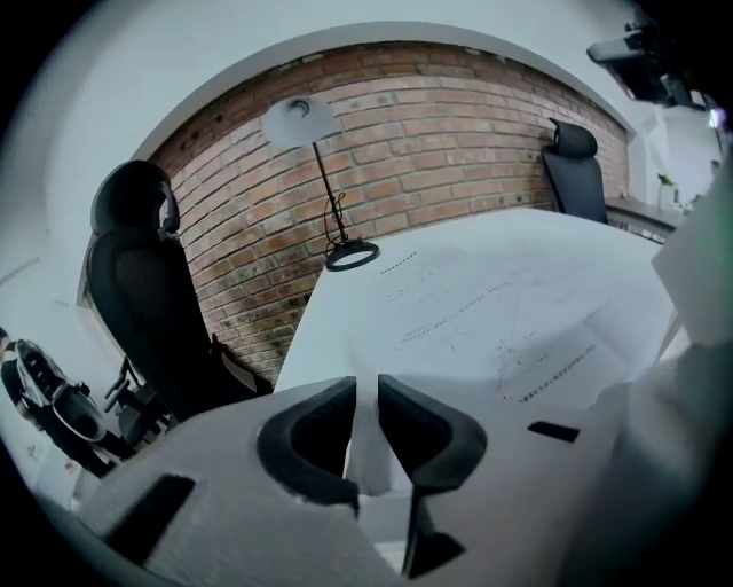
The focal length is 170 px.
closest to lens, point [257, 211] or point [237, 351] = point [257, 211]
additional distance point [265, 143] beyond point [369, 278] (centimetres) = 9.2
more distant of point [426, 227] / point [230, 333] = point [230, 333]
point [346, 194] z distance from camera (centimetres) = 51.2
